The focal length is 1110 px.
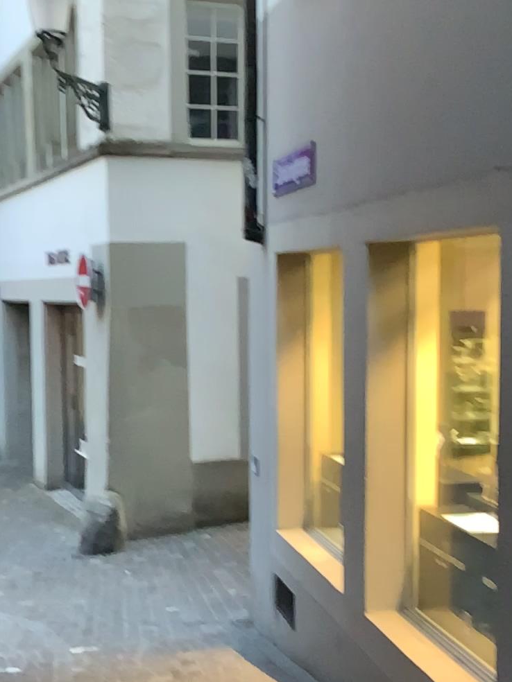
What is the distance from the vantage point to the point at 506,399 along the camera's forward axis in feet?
11.6

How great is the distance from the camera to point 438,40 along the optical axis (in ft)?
13.7

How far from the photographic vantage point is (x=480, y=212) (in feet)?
13.0

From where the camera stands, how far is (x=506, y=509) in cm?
356

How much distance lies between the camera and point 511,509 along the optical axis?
11.6 ft

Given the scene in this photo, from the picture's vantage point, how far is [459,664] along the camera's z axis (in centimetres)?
434

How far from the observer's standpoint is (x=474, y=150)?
3860 mm
